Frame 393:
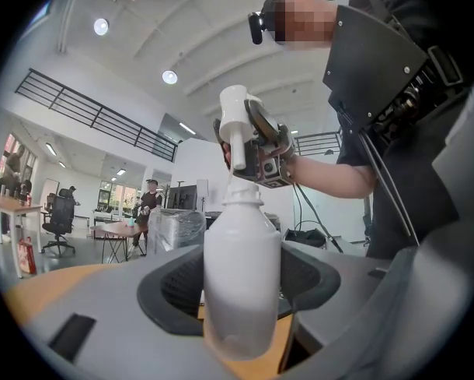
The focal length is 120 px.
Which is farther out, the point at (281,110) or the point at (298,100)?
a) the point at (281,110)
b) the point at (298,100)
a
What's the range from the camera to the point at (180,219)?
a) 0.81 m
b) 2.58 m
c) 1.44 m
c
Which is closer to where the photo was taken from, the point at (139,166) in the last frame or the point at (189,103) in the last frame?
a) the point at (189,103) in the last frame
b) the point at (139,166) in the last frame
b
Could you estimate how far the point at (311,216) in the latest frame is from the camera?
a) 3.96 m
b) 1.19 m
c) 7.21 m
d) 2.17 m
a
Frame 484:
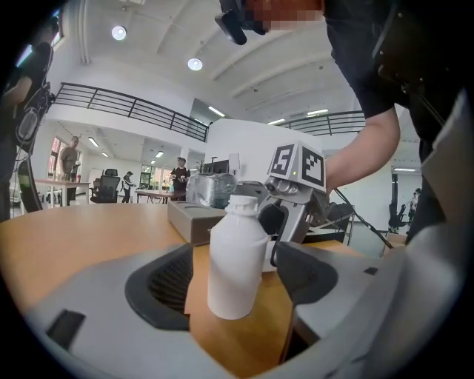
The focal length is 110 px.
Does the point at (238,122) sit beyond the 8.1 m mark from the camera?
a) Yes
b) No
b
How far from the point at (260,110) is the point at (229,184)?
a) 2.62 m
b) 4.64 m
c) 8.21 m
c
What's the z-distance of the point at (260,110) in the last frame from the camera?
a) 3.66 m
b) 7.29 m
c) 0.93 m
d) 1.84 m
b
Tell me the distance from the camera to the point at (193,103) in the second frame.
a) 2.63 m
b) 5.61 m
b
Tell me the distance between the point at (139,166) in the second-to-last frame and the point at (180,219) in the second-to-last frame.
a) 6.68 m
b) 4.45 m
b
